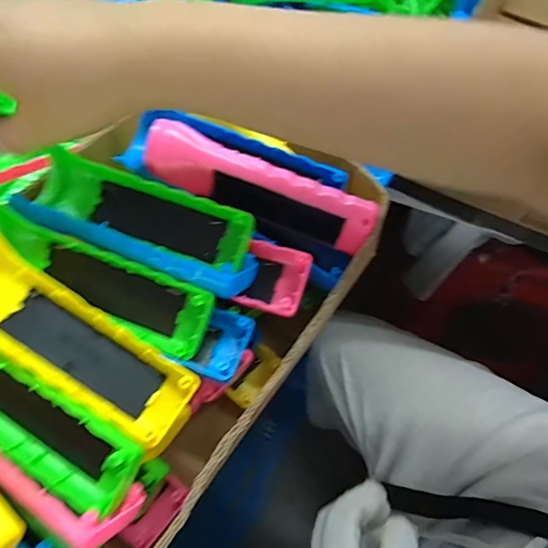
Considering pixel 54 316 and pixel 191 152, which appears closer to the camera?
pixel 54 316

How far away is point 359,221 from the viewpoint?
0.990ft

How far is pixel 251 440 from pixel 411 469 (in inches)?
24.24

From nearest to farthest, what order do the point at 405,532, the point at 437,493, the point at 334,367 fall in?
1. the point at 405,532
2. the point at 437,493
3. the point at 334,367

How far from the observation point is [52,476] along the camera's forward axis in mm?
237

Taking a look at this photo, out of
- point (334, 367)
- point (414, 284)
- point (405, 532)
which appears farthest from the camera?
point (414, 284)

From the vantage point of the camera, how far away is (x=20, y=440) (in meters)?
0.25

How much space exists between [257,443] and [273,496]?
0.379ft

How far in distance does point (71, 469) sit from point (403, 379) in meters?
0.42

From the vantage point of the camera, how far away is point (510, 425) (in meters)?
0.48

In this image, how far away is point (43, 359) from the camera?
0.25m

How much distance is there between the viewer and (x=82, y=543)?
203 mm

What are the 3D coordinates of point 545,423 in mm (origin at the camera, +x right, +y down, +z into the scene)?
(289, 159, 480)

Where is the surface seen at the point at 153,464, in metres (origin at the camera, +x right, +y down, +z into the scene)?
(-0.071, 0.113, 0.272)

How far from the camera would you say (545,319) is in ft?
2.47

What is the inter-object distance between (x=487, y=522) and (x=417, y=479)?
0.10 metres

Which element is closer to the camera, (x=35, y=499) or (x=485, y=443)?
(x=35, y=499)

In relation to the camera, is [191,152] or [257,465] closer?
[191,152]

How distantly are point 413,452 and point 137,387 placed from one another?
1.201 ft

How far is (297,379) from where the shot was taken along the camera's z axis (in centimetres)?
100.1

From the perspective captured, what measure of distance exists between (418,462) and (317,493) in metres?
0.61

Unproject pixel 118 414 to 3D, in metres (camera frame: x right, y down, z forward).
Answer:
(-0.082, 0.074, 0.245)

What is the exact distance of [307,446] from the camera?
1067 millimetres
